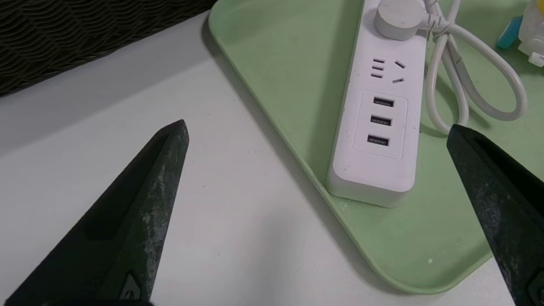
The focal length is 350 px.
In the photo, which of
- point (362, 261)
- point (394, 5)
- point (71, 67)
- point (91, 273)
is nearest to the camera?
point (91, 273)

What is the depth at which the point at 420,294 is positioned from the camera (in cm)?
19.2

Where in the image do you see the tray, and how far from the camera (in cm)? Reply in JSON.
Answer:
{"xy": [431, 240], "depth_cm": 20.8}

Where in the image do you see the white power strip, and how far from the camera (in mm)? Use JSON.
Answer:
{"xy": [384, 110], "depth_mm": 212}

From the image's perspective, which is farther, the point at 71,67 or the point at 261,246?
the point at 71,67

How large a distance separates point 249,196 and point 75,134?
133 mm

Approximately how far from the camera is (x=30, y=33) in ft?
0.739

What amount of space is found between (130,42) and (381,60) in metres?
0.197

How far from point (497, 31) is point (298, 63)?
17.0 centimetres

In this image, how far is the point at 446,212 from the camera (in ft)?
0.706

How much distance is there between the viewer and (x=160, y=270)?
0.692 feet

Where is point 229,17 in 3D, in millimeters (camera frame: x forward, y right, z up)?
(290, -35, 113)

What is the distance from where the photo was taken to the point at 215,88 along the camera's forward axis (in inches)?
10.42

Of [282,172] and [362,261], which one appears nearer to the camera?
[362,261]

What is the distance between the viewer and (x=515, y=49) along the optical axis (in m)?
0.269

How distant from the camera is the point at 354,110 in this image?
0.697 ft

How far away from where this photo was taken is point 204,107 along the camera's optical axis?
10.16 inches

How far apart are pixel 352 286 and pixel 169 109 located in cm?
17.3

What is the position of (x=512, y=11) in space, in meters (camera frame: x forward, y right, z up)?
(0.286, 0.208, 0.122)
